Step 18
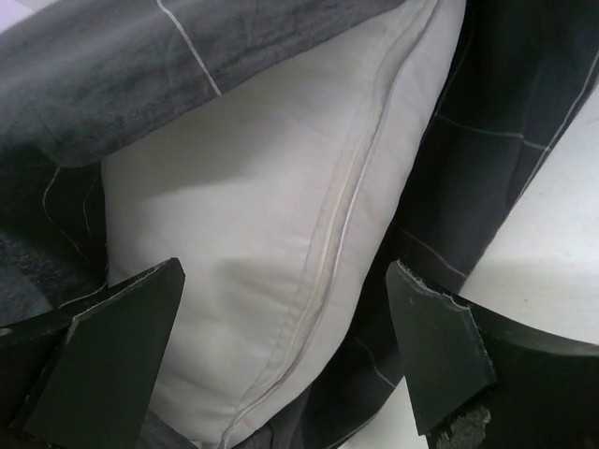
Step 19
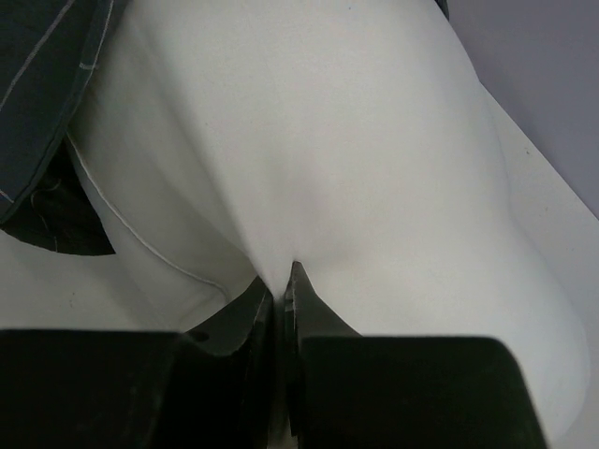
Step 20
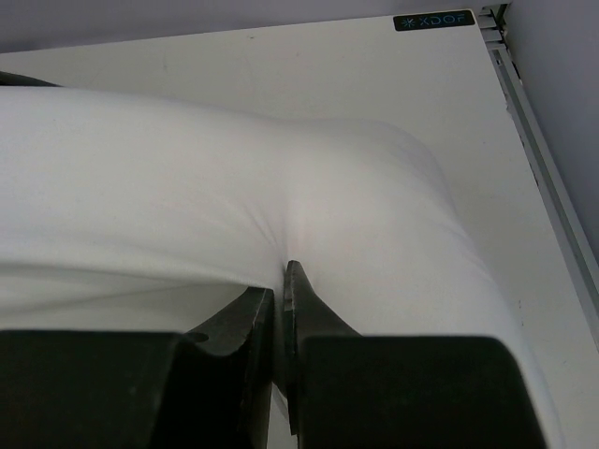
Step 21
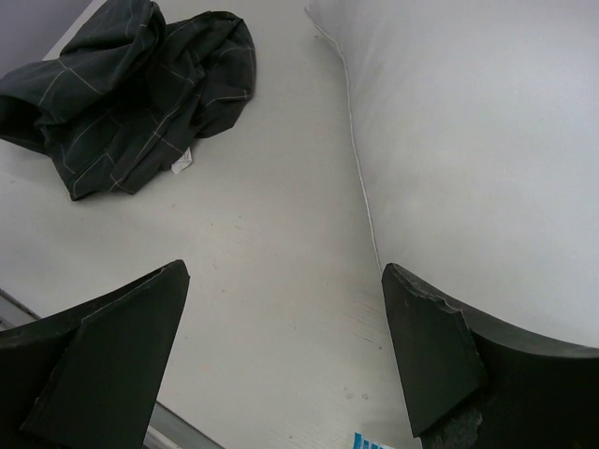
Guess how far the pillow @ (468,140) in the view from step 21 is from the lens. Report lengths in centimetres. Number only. 22.3
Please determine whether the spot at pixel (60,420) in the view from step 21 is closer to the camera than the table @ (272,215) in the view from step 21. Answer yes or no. yes
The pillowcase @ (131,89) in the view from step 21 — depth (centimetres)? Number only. 52.7
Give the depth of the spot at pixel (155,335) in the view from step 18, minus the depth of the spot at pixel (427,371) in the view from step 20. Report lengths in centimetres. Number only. 8.8
